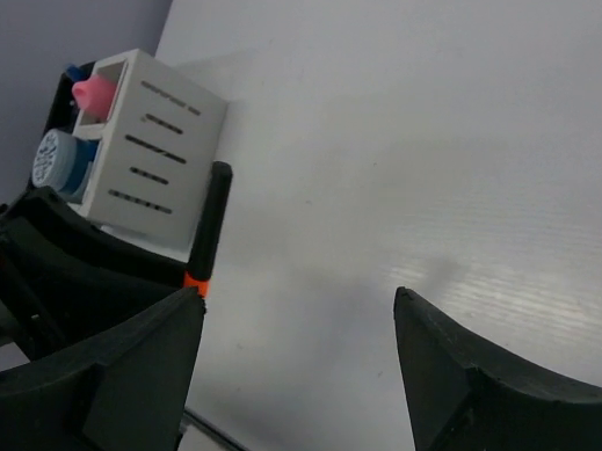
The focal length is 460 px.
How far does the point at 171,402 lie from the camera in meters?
0.118

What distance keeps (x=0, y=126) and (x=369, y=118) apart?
1.823ft

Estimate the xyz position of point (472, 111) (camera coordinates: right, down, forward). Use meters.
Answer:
(0.135, -0.089, 0.355)

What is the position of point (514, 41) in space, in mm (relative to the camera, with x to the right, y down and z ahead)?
(164, -142, 347)

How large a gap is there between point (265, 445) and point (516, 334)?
0.242 metres

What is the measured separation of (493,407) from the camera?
6.4 cm

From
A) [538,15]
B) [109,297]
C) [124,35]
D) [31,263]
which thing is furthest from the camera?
[124,35]

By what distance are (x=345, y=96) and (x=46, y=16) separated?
52.6 cm

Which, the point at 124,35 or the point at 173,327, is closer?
the point at 173,327

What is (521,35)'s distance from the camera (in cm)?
34.4

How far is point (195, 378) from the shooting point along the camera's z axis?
48.8 centimetres

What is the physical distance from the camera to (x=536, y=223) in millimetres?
300

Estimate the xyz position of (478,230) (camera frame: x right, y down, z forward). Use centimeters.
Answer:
(12.9, 0.3, 32.6)

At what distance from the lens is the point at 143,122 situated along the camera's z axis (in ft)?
1.657

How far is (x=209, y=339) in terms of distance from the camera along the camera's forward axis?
1.609 ft

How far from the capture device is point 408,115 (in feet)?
1.295

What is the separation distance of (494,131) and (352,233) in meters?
0.141

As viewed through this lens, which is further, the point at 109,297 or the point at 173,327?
the point at 109,297

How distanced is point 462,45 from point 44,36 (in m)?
0.625

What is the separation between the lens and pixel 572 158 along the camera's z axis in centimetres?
29.6

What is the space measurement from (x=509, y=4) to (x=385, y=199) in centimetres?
18.3

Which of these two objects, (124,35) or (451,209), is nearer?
(451,209)

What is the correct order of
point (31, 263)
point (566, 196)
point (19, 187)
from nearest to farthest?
point (31, 263) → point (566, 196) → point (19, 187)
